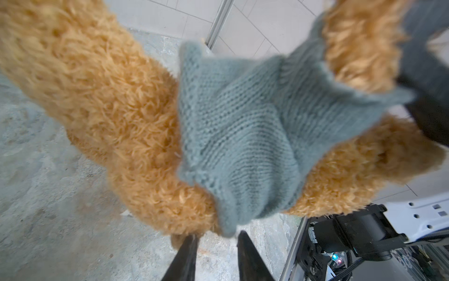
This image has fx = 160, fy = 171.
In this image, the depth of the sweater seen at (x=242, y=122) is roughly 6.6 centimetres.
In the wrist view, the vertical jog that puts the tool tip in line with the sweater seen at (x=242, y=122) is 6.8 centimetres up.
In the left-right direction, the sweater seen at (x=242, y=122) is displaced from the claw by 1.2 centimetres to the right.
